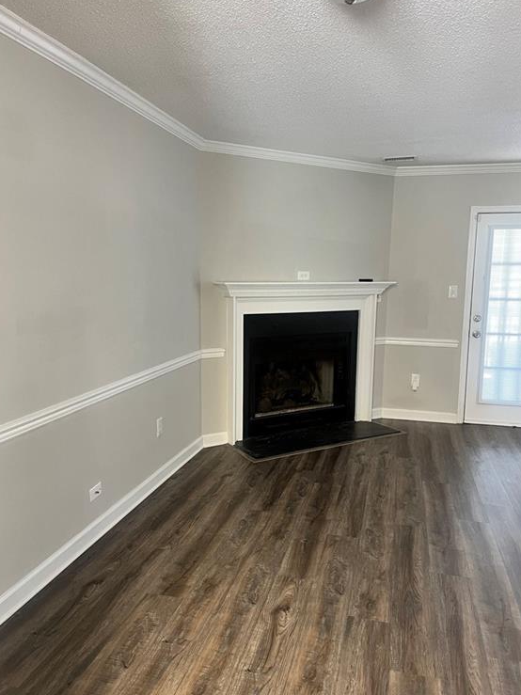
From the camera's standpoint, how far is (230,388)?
4.06 meters

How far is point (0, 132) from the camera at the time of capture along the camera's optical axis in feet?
6.19

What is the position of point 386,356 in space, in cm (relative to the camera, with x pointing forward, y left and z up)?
(487, -126, -9)

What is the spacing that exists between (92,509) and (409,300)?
11.3ft

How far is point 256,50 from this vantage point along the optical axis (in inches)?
85.4

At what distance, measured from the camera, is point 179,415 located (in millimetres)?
3610

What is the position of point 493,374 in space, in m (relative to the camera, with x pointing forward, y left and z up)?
(4.61, -2.21, -0.26)

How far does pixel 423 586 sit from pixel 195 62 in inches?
105

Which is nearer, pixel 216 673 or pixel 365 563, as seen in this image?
pixel 216 673

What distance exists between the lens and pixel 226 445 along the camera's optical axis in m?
4.08

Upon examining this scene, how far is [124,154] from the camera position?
2.74 metres

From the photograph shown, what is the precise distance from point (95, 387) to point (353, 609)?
1.63 meters

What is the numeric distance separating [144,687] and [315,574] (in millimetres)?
941

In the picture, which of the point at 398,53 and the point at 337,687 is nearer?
the point at 337,687

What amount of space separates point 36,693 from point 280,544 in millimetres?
1286

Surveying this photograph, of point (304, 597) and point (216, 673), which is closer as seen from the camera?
point (216, 673)

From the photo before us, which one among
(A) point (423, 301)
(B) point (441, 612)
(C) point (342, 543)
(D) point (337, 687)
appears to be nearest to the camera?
(D) point (337, 687)

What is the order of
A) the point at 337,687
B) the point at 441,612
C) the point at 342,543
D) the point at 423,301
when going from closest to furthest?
the point at 337,687 → the point at 441,612 → the point at 342,543 → the point at 423,301

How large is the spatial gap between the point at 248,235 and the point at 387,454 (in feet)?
6.88

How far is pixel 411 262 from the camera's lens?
15.4ft

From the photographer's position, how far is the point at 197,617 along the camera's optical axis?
80.6 inches

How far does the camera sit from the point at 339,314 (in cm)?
450

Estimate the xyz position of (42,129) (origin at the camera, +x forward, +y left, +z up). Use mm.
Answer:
(2106, 936, 938)
